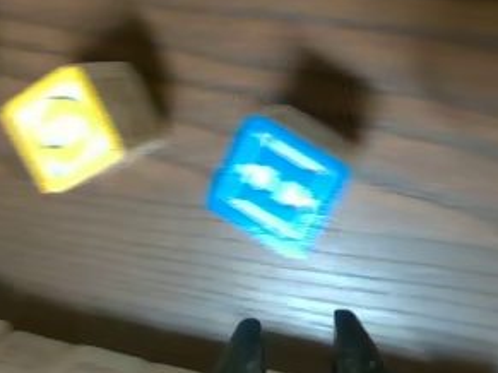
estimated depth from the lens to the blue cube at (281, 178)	14.7 centimeters
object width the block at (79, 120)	4.3 centimeters
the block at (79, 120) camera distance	16.0 centimeters
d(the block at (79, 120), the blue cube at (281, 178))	6.2 centimeters
